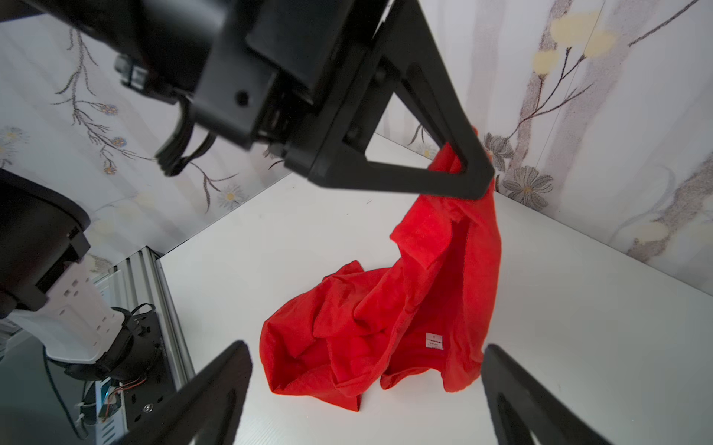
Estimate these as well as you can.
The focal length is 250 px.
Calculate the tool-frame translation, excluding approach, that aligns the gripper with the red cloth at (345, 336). left by 21 mm, down by 187 mm
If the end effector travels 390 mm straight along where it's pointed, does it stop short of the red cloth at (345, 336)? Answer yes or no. no
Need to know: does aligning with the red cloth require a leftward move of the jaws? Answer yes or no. yes
